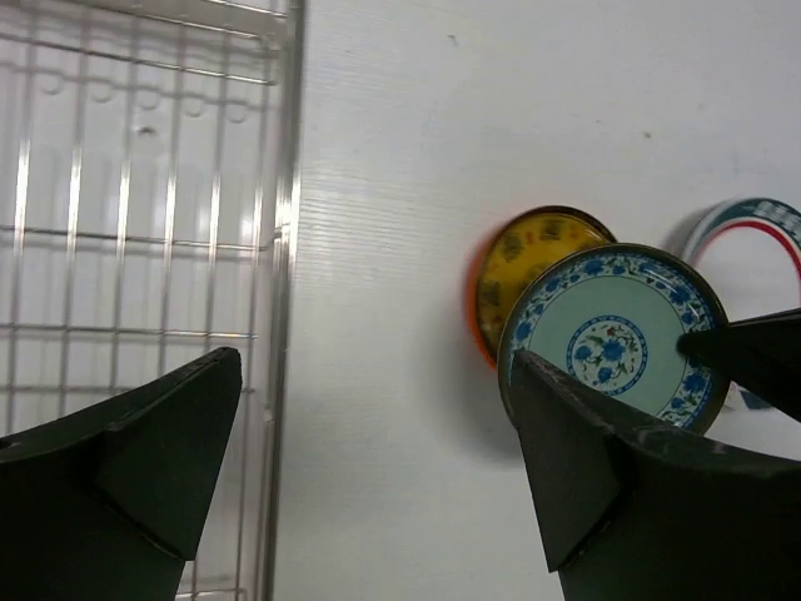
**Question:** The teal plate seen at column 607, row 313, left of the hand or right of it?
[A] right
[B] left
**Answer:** A

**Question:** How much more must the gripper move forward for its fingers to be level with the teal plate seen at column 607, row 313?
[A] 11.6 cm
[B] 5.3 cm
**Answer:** A

